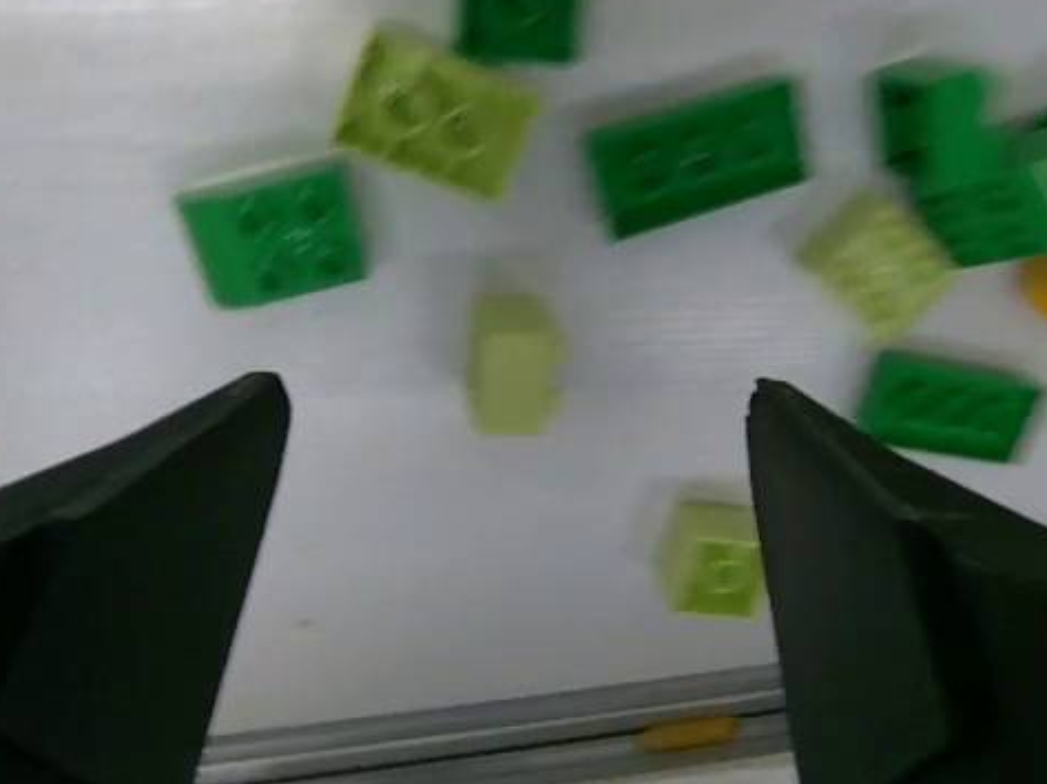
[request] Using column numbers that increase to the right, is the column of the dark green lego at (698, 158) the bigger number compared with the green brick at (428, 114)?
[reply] yes
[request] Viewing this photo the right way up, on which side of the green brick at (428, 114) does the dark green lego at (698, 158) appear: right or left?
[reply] right
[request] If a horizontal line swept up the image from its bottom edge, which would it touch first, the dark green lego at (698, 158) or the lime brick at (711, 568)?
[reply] the lime brick
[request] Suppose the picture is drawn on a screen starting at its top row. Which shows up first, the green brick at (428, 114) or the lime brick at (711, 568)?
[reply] the green brick
